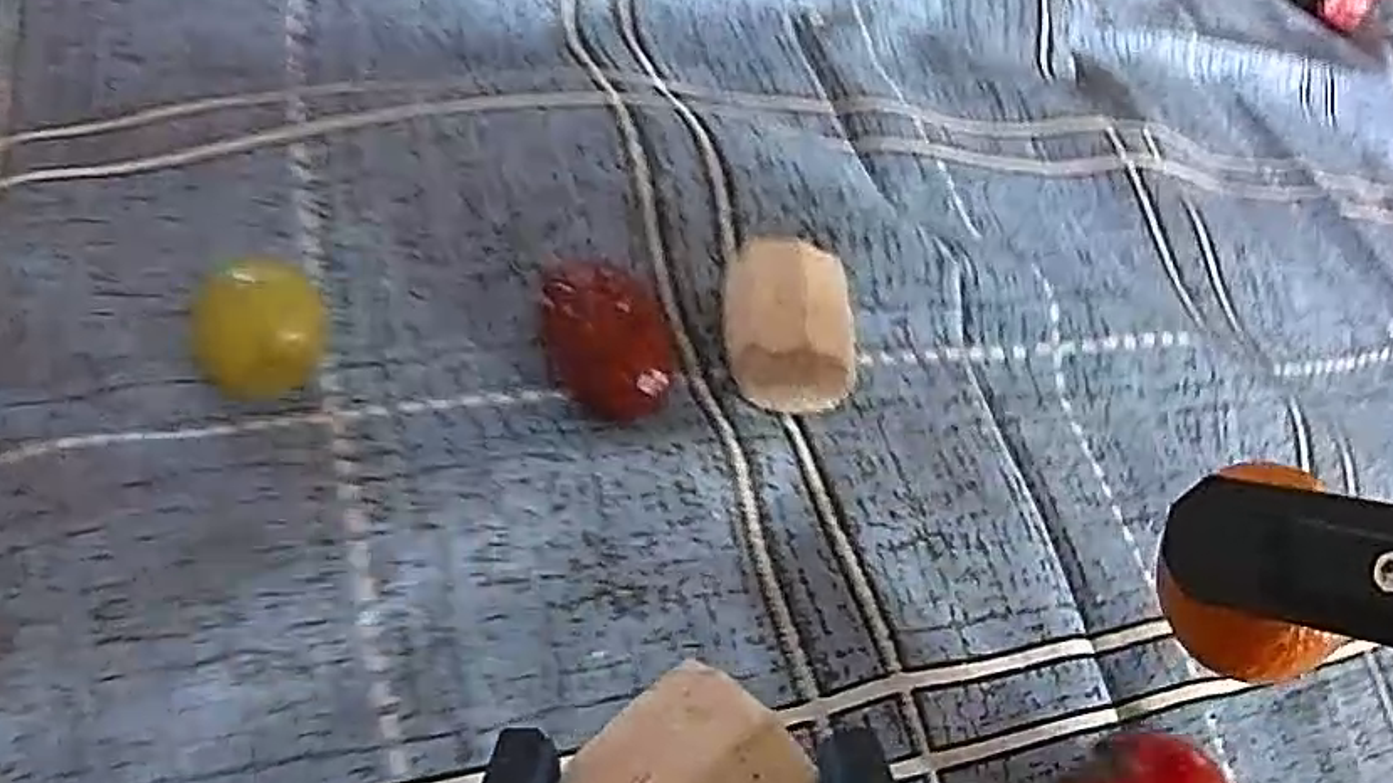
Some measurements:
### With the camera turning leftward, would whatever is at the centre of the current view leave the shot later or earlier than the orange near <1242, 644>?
Later

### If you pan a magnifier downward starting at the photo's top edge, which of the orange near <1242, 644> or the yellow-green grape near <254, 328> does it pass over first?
The yellow-green grape

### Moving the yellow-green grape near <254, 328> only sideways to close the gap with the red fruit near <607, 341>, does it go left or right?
Right

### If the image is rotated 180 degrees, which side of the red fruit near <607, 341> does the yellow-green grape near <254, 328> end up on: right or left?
Right

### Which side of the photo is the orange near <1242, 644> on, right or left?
Right

